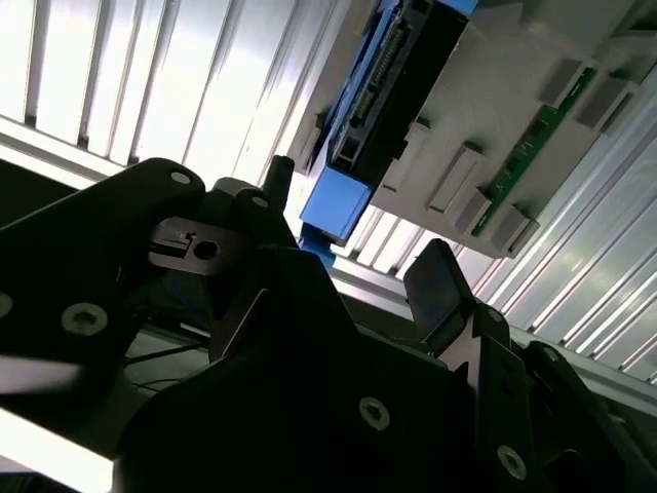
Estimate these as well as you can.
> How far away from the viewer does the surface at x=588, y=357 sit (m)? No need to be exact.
0.42m.
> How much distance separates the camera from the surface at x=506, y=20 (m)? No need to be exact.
0.27m.
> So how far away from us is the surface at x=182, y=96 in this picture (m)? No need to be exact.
0.30m.
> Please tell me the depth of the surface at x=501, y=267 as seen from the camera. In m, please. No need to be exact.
0.37m.
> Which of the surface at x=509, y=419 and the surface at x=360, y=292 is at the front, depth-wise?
The surface at x=509, y=419.
